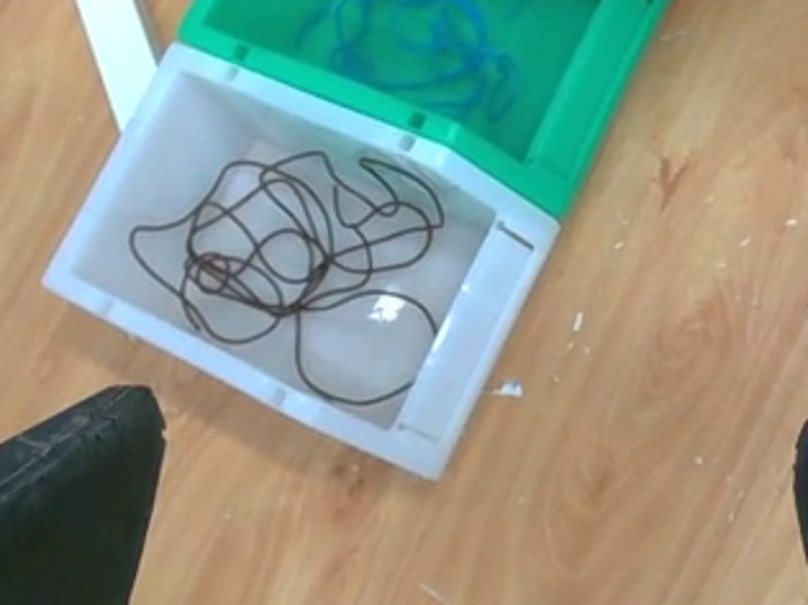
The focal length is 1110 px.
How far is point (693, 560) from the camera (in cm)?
44.9
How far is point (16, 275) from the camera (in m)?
0.566
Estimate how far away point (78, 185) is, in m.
0.571
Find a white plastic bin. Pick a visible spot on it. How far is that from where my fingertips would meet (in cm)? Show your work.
Where the fingertips would meet: at (473, 423), depth ≈ 14.9 cm
White plastic bin: at (221, 119), depth ≈ 50.8 cm
Ahead = object depth - fingertip depth = 50.8 - 14.9 = 35.9 cm
Right of the fingertips ≈ -11.7 cm
Down from the fingertips ≈ -9.5 cm
Straight-line distance = √(ahead² + right² + down²) = √(35.9² + (-11.7)² + (-9.5)²) = 38.9 cm
